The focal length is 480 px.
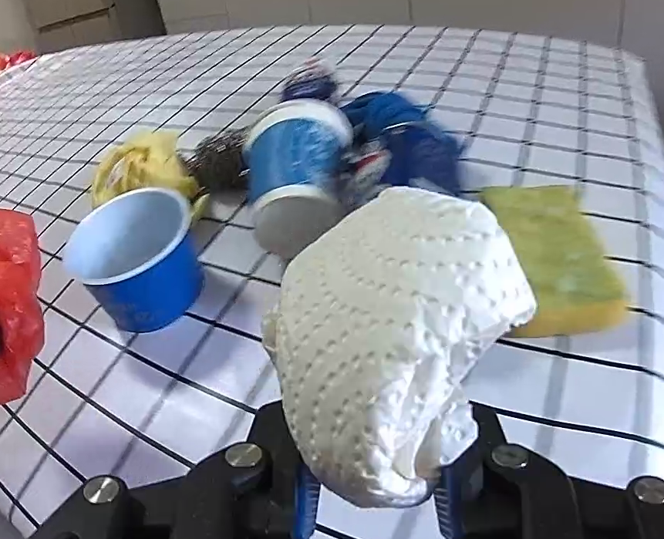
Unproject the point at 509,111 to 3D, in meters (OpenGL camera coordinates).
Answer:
(0.156, 0.139, -0.381)

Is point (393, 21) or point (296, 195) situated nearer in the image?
point (296, 195)

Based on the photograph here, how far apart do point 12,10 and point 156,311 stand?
2984mm

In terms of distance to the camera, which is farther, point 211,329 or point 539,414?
point 211,329

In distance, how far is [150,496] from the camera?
74 mm

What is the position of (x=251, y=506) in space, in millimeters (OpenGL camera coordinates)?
(-14, -40, -73)

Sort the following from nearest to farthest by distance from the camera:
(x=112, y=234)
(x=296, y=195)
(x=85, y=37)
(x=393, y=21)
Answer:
(x=296, y=195) → (x=112, y=234) → (x=393, y=21) → (x=85, y=37)

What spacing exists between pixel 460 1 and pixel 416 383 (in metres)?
1.719

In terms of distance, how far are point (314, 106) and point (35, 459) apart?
278 millimetres

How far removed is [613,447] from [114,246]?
0.305 metres

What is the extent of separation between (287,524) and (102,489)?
0.032m

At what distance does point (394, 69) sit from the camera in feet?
1.571

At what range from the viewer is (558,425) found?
187 millimetres

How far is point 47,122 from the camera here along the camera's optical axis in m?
0.576

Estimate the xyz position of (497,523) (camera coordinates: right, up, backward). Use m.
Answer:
(0.026, -0.042, -0.067)

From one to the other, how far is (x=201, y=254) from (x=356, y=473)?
259 millimetres

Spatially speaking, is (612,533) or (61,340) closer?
(612,533)

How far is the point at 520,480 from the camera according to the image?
0.070 meters

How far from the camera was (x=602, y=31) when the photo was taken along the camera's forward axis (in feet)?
4.139

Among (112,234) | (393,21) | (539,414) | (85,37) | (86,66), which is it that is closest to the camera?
(539,414)

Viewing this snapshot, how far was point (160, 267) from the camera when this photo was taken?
0.239 meters

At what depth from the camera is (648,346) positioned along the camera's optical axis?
203mm

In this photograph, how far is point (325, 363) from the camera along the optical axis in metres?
0.076
